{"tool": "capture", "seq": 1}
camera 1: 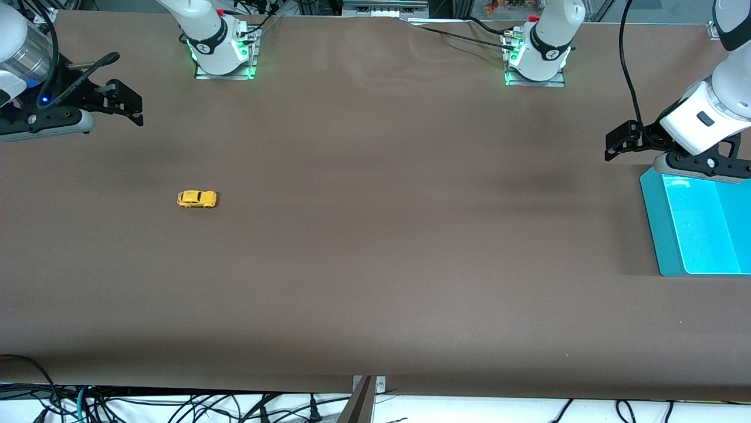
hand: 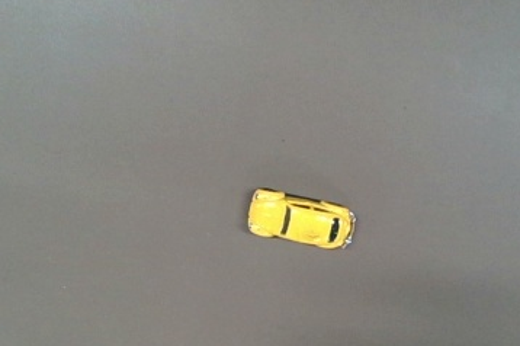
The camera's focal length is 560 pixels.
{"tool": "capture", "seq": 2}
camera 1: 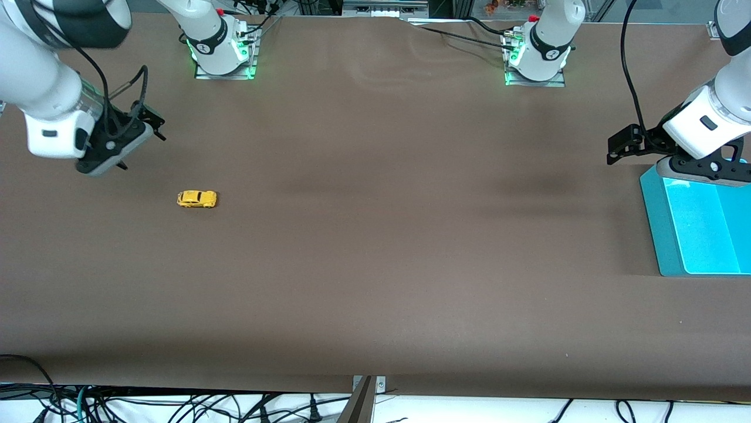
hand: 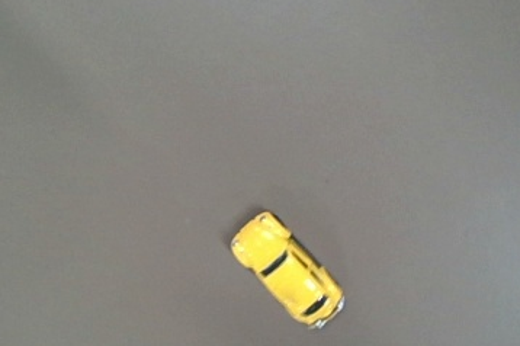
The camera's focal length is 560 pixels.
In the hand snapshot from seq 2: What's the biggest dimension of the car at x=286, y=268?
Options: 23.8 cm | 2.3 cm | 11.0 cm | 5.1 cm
11.0 cm
